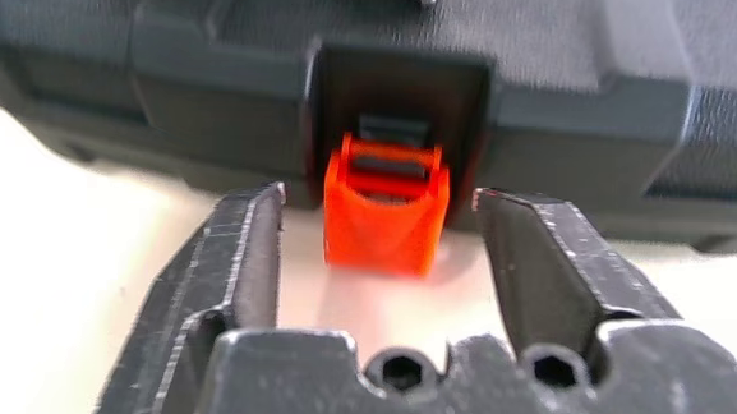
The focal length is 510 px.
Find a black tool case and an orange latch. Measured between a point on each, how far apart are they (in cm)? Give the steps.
Black tool case: pixel (558, 59), depth ≈ 10.3 cm
Orange latch: pixel (383, 202), depth ≈ 12.0 cm
Difference across the image ≈ 4.5 cm
Depth difference = 12.0 - 10.3 = 1.7 cm
Total distance = √(difference across the image² + depth difference²) = √(4.5² + 1.7²) = 4.8 cm
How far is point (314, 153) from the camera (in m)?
0.119
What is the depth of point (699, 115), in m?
0.100
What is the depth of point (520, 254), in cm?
8.9
